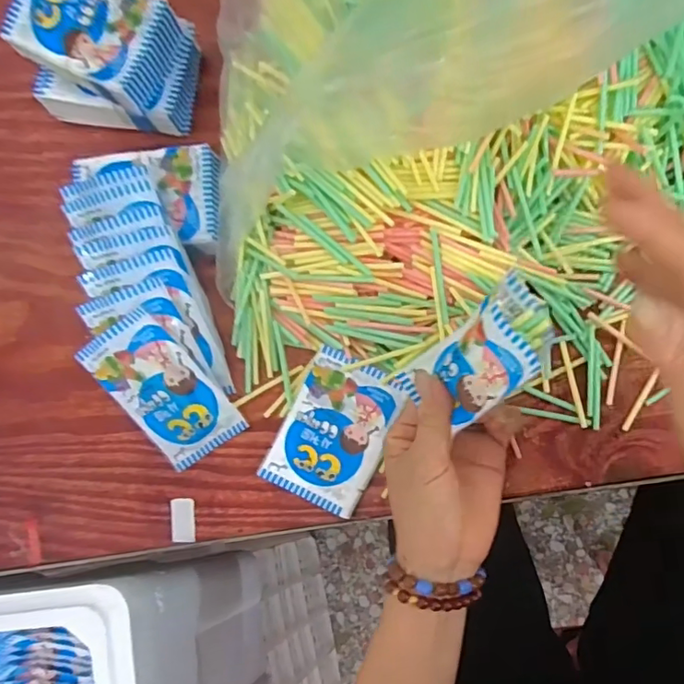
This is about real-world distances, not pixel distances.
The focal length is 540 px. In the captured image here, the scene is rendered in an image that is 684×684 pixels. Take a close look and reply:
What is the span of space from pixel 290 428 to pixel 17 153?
0.313 m

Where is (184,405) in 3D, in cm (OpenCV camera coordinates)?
(-10.7, 5.1, 40.8)

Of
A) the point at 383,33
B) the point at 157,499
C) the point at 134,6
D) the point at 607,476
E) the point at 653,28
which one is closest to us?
the point at 653,28

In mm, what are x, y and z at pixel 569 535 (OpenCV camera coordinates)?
(408, 348, 863)

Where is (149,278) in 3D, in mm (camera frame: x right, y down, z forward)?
(-121, -33, 405)

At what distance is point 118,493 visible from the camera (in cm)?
42.5

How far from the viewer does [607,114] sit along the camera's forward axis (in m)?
0.360

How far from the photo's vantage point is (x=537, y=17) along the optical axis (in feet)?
1.127

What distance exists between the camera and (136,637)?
384 millimetres

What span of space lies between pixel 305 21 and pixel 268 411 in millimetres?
247

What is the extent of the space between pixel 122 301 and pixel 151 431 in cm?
9.1

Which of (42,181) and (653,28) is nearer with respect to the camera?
(653,28)

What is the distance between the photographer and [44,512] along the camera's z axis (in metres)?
0.440

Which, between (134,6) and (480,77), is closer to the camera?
(480,77)

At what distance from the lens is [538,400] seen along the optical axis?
356mm

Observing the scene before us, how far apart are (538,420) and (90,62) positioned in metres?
0.395

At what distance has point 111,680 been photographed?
0.370 metres

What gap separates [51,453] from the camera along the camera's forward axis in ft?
1.478

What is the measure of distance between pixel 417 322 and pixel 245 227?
137mm

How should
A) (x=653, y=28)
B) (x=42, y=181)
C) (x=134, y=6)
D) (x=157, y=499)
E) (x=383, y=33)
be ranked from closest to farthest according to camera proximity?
(x=653, y=28)
(x=383, y=33)
(x=157, y=499)
(x=134, y=6)
(x=42, y=181)

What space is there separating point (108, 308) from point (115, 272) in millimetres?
24

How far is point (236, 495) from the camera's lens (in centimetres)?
40.1

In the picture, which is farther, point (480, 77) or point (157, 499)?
point (157, 499)
